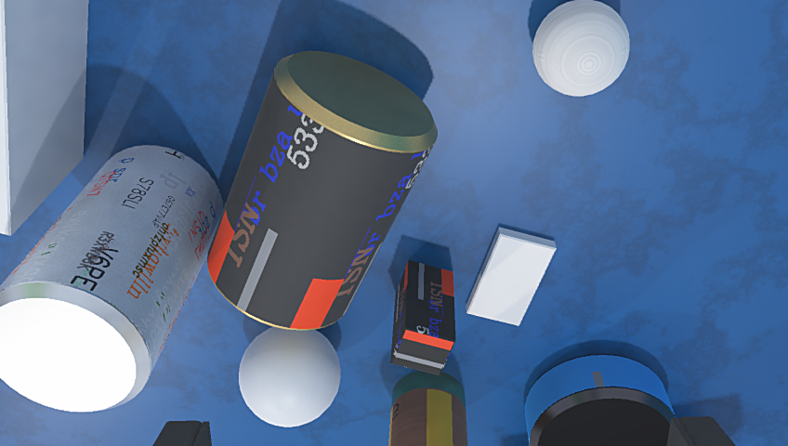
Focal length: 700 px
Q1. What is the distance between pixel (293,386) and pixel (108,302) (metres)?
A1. Approximately 0.13 m.

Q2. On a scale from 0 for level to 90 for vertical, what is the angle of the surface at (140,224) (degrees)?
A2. Approximately 90°.

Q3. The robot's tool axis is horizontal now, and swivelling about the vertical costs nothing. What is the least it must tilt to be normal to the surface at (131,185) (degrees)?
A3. Approximately 0°.

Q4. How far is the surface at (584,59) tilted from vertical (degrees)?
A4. Approximately 81°.

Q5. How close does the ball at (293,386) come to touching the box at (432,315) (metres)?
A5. Approximately 0.04 m.

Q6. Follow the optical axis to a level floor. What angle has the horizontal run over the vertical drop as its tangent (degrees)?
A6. Approximately 32°.

